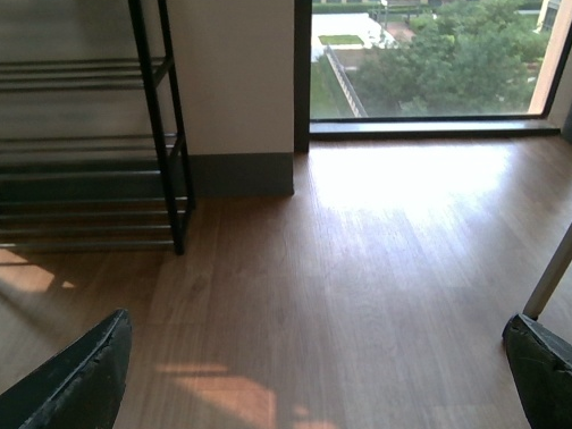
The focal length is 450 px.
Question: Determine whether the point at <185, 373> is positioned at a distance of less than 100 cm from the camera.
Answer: yes

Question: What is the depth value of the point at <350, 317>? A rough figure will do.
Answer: approximately 79 cm

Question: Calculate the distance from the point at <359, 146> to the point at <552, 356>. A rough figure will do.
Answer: approximately 138 cm

